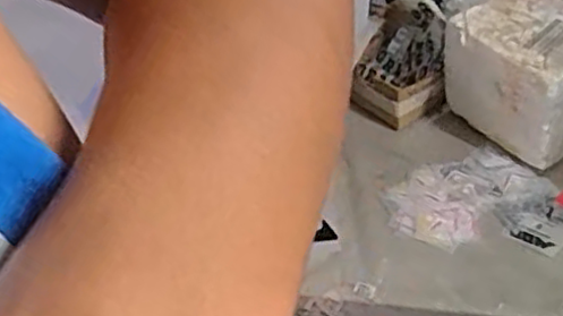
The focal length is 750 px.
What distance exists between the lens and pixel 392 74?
0.796m

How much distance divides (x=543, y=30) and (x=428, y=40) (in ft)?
0.436

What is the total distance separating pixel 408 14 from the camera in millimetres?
809

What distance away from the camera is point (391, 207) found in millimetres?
696

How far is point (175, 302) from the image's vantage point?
144 mm

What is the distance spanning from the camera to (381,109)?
0.777 m

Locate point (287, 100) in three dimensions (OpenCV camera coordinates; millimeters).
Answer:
(2, -16, 209)

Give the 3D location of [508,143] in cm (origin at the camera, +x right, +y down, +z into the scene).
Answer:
(22.2, -1.6, 71.0)

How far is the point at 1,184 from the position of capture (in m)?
0.169

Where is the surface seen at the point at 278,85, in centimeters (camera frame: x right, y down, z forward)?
(0.0, -1.9, 20.9)

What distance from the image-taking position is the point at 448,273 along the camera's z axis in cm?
62.6

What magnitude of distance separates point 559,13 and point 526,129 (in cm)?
11.6

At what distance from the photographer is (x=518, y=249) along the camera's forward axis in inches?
25.09

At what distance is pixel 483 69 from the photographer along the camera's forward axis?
0.692 m
